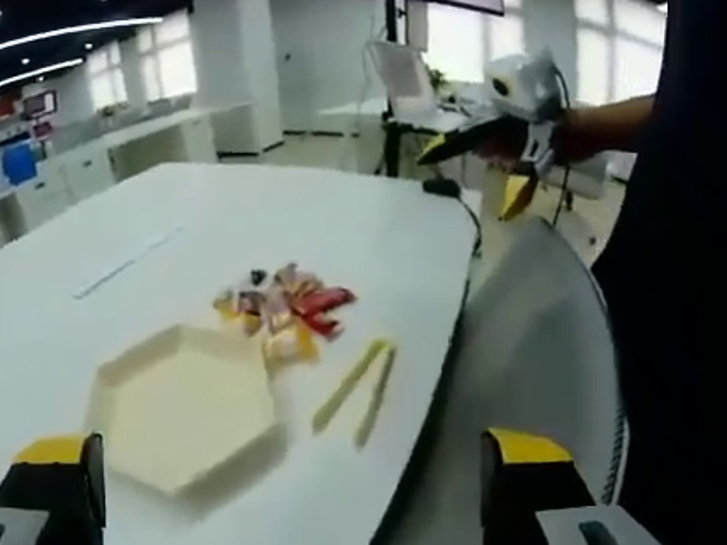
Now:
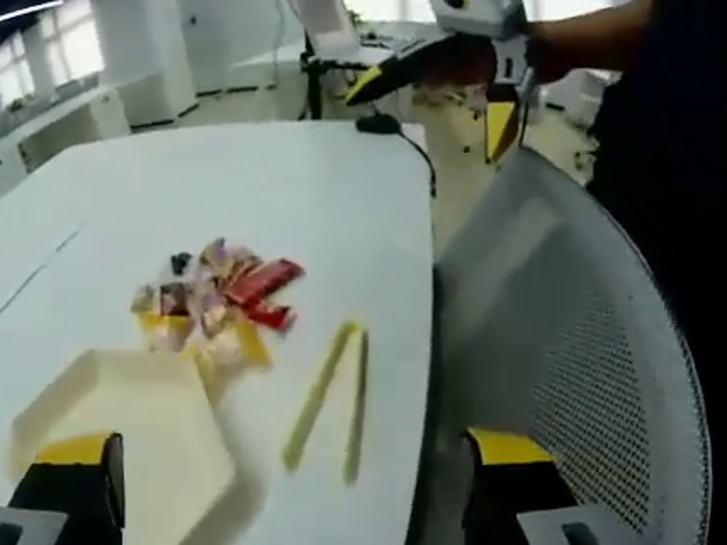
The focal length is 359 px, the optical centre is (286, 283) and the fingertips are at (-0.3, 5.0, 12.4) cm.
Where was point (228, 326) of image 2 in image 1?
[289, 328]
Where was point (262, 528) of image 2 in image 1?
[283, 472]
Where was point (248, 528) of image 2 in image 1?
[272, 471]
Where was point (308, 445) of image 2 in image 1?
[334, 418]
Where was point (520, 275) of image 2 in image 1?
[520, 332]
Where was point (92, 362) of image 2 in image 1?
[176, 334]
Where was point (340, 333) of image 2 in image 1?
[374, 346]
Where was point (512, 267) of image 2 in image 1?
[515, 323]
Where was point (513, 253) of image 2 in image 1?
[516, 313]
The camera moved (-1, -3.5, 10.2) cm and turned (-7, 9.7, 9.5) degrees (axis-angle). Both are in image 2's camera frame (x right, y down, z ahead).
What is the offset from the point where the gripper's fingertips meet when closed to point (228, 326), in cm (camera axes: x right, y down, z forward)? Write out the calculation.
Match in image 1: (289, 328)
Lens distortion: small
Without the rotation = (289, 328) rotated by (7, -9.7, -9.5) degrees = (232, 288)
Parallax in y = 288 - 326 = -38 px
Pixels from centre = 288 - 283 = 5 px
Depth = (focal length × move down - pixels from centre × move ahead) / parallax = (359 × (-3.5) - 5 × 10.2) / (-38) = (-1256.5 - 51) / (-38) = -1307.5 / (-38) = 34.4 cm
Right of the camera = (x - centre x) × depth / focal length = (228 - 286) × 34.4 / 359 = -5.6 cm
Down from the camera = (y - centre y) × depth / focal length = (326 - 283) × 34.4 / 359 = 4.1 cm
Offset = (right, down, depth) - fingertips = (-5.6, 4.1, 34.4) - (-0.3, 5.0, 12.4) = (-5.3, -0.9, 22.0) cm
Between the fingers? no
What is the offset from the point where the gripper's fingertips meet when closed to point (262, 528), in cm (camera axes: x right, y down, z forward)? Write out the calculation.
Match in image 1: (283, 472)
Lens distortion: too large to triangulate
Estimated depth ≈ 20.6 cm
Right of the camera ≈ -1.7 cm
Down from the camera ≈ 17.0 cm
Offset = (right, down, depth) - fingertips = (-1.7, 17.0, 20.6) - (-0.3, 5.0, 12.4) = (-1.4, 12.0, 8.2) cm
Between the fingers? no
